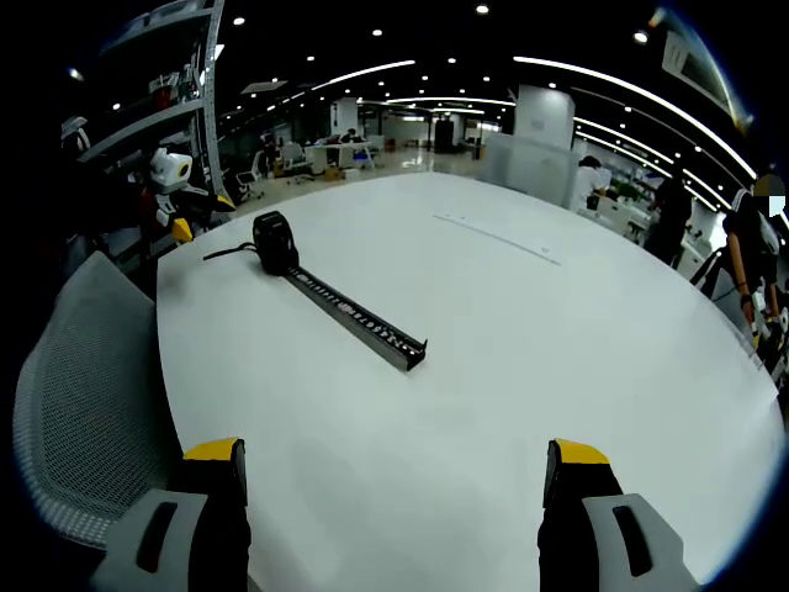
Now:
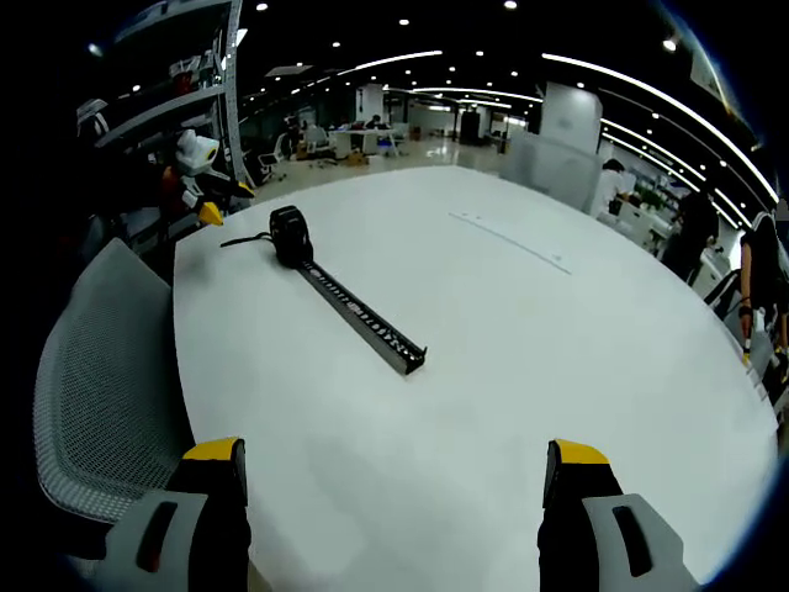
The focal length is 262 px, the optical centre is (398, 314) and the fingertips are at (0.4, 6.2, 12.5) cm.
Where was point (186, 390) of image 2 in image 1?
[172, 401]
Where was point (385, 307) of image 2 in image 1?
[377, 307]
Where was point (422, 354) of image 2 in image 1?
[422, 348]
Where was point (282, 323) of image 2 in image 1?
[271, 329]
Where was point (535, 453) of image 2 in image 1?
[537, 449]
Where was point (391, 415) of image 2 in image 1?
[394, 413]
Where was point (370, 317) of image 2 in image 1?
[363, 316]
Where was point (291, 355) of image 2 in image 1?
[282, 360]
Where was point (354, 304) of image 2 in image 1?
[345, 304]
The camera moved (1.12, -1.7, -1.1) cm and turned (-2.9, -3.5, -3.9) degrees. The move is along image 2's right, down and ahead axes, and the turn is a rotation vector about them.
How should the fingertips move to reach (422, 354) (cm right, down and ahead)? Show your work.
Same point in image 1: (422, 348)
Lens distortion: small
With the camera's turn undone = (422, 348) rotated by (2.9, 3.5, 3.9) degrees = (436, 337)
Parallax in y = 337 - 354 = -17 px
Pixels from centre = 337 - 314 = 23 px
Depth = (focal length * move down - pixels from centre * move ahead) / parallax = (262 * (-1.7) - 23 * (-1.1)) / (-17) = (-445.4 - (-25.3)) / (-17) = -420.1 / (-17) = 24.7 cm
Right of the camera = (x - centre x) * depth / focal length = (422 - 398) * 24.7 / 262 = 2.3 cm
Down from the camera = (y - centre y) * depth / focal length = (354 - 314) * 24.7 / 262 = 3.8 cm
Offset = (right, down, depth) - fingertips = (2.3, 3.8, 24.7) - (0.4, 6.2, 12.5) = (1.9, -2.4, 12.2) cm
Between the fingers? no
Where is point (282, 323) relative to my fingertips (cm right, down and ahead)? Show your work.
Same point in image 1: (271, 329)
Lens distortion: small
With the camera's turn undone = (271, 329) rotated by (2.9, 3.5, 3.9) degrees = (290, 308)
Parallax in y = 308 - 323 = -15 px
Pixels from centre = 308 - 314 = -6 px
Depth = (focal length * move down - pixels from centre * move ahead) / parallax = (262 * (-1.7) - (-6) * (-1.1)) / (-15) = (-445.4 - 6.6) / (-15) = -452 / (-15) = 30.1 cm
Right of the camera ≈ -14.2 cm
Down from the camera ≈ 1.1 cm
Offset = (right, down, depth) - fingertips = (-14.2, 1.1, 30.1) - (0.4, 6.2, 12.5) = (-14.6, -5.1, 17.6) cm
Between the fingers? no
